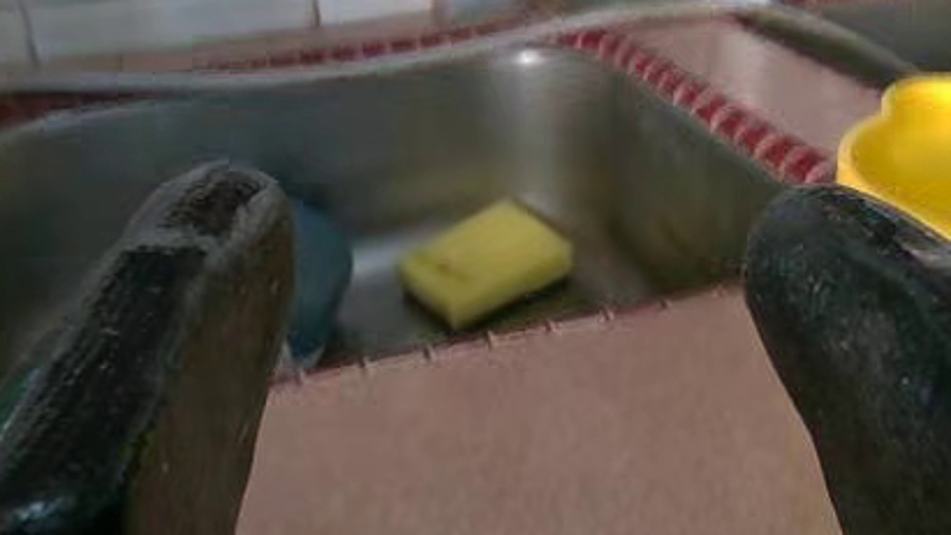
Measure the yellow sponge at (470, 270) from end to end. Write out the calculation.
Physical size ≈ 9.5 cm
Endpoints: (418, 297), (550, 231)
Size in pixels = √((550 - 418)² + (297 - 231)²) = 148 px
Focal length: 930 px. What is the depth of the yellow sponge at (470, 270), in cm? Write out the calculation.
Distance = focal length × physical size / size in pixels = 930 × 9.5 / 148 = 59.7 cm
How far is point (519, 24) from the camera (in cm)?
59.5
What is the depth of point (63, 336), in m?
0.067
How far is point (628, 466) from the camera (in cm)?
22.7
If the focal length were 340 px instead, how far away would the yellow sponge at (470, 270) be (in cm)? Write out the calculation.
Distance = focal length × physical size / size in pixels = 340 × 9.5 / 148 = 21.8 cm
